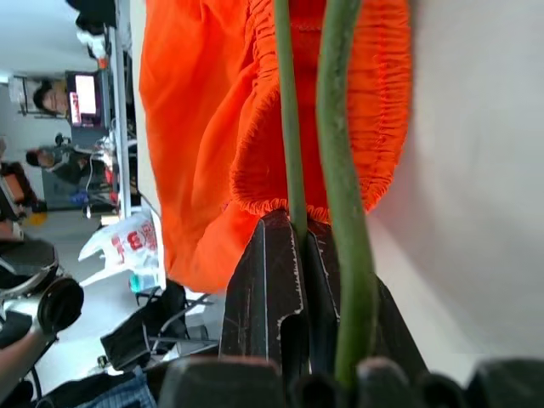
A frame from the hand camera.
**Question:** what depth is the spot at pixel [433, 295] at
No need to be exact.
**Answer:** 0.11 m

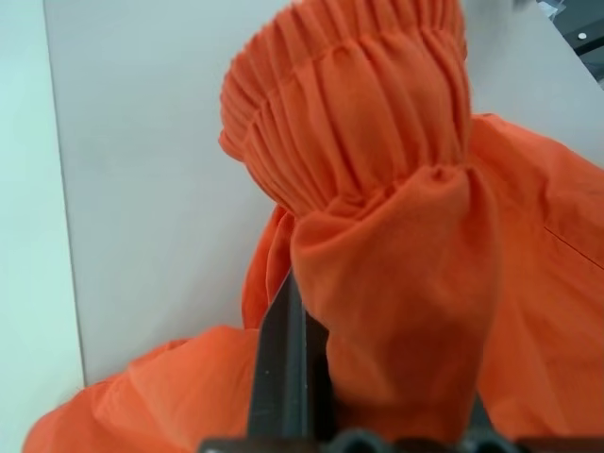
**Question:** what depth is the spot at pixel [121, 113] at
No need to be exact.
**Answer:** 0.31 m

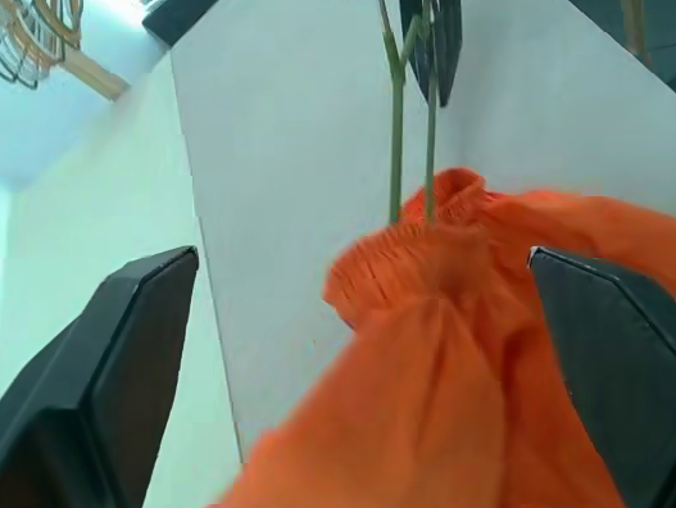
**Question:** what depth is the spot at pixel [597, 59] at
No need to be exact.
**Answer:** 0.34 m

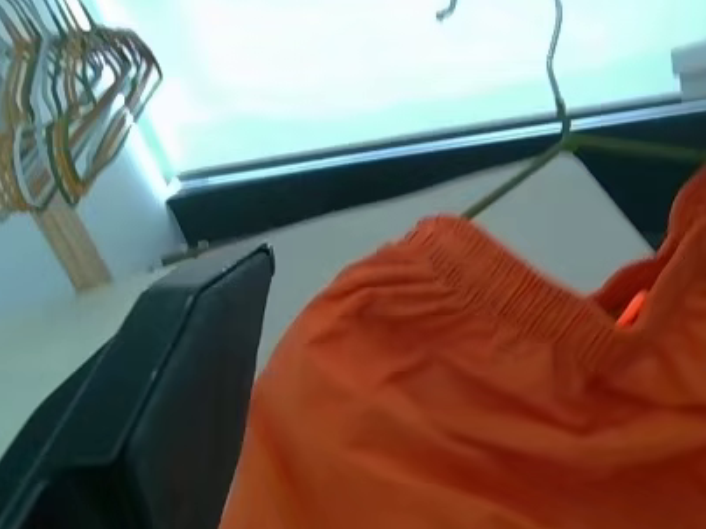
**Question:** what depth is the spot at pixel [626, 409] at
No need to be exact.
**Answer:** 0.26 m

